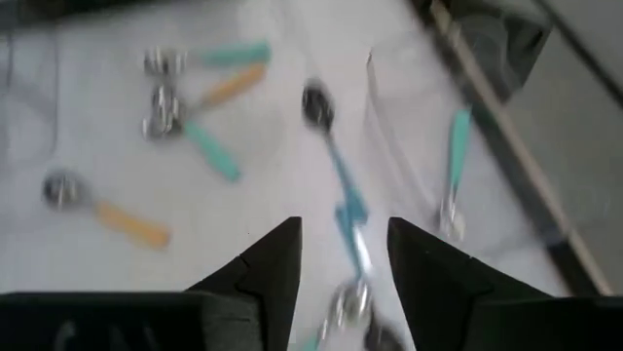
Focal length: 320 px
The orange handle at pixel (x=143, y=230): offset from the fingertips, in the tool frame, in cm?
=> Move the gripper 22.3 cm to the left, 14.2 cm down and 24.3 cm forward.
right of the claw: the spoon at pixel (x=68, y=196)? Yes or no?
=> no
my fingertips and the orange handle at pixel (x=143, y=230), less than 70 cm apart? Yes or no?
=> yes
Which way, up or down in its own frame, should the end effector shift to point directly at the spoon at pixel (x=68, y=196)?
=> In the gripper's own frame, the vertical direction toward the spoon at pixel (x=68, y=196) is down.
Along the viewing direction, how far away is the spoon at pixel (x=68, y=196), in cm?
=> 40.9 cm from the camera.
